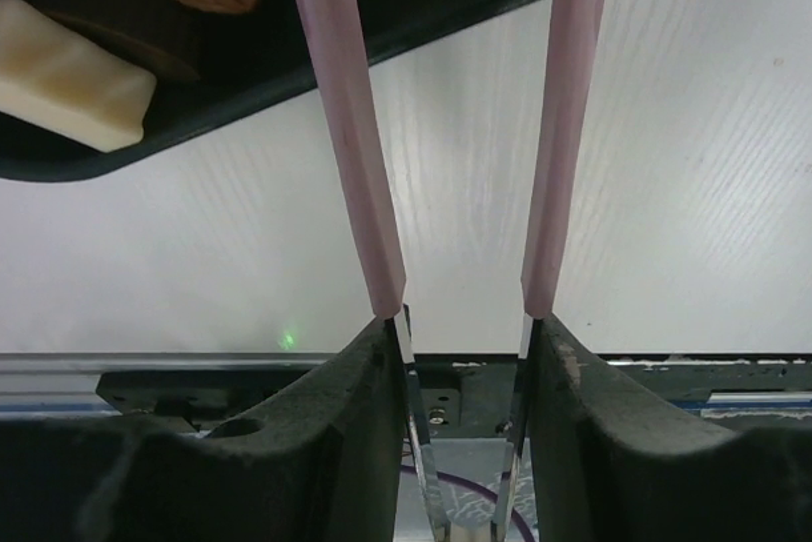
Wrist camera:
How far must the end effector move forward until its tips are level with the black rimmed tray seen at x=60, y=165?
31 mm from the fingertips.
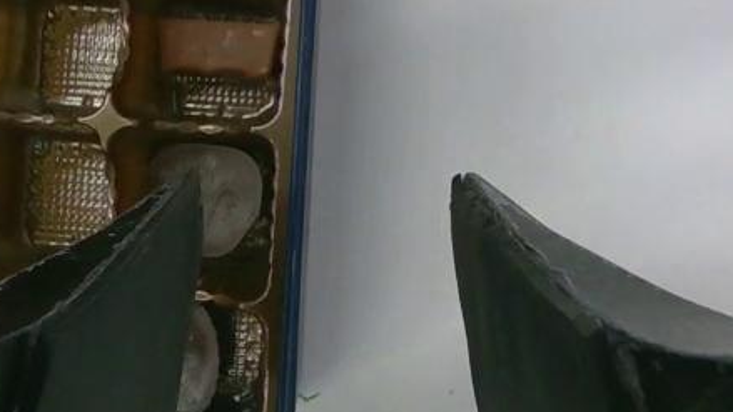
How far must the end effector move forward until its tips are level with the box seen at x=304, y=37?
41 mm from the fingertips.
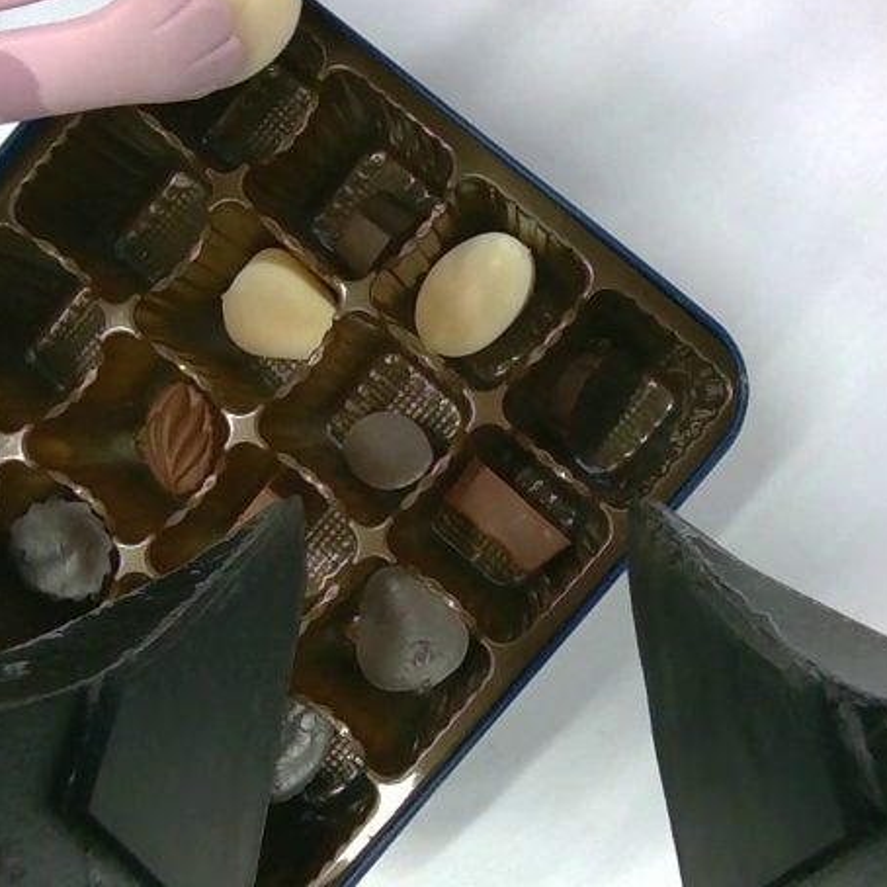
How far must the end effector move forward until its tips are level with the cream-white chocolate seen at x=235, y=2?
77 mm from the fingertips.
